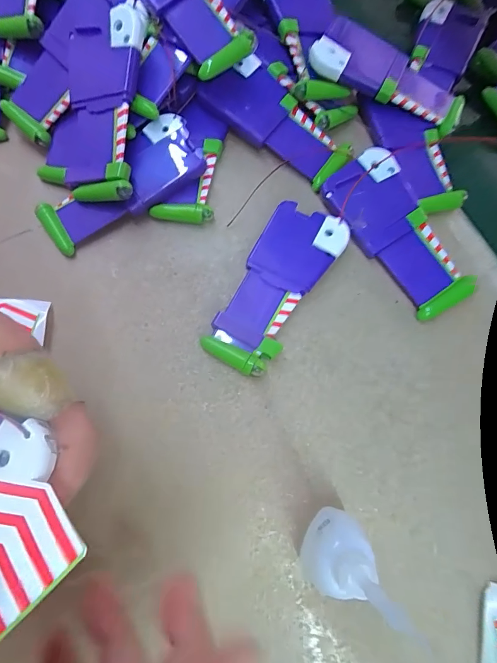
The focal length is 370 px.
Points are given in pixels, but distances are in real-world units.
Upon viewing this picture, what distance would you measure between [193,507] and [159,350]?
9.5cm

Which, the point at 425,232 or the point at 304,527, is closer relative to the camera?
the point at 304,527

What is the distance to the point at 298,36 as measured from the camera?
0.280 metres

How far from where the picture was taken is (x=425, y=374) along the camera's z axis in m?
0.232

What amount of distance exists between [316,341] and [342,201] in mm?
99

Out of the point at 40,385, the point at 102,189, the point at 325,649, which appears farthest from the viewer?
the point at 102,189

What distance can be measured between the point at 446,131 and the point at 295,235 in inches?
5.81

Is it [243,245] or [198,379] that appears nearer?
[198,379]

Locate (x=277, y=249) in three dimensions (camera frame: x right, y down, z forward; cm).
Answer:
(1.9, -5.4, 24.6)

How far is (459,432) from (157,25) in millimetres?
329

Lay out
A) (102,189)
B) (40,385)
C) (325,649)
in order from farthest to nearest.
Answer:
(102,189)
(325,649)
(40,385)

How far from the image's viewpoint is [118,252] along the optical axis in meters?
0.259

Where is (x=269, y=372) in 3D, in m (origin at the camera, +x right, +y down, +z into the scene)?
(0.013, 0.026, 0.233)

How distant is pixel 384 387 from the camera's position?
0.757 feet

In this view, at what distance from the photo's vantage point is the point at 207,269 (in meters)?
0.256

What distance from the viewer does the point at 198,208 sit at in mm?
258

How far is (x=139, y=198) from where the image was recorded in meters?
0.256

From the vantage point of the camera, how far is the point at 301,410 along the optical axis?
0.737 feet

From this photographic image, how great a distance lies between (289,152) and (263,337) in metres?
0.141

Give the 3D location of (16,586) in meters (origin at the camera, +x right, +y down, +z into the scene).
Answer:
(-0.071, 0.077, 0.113)

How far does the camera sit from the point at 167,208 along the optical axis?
26.0 cm

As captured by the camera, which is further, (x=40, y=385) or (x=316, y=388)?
(x=316, y=388)

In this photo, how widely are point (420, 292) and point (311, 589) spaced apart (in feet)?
0.611
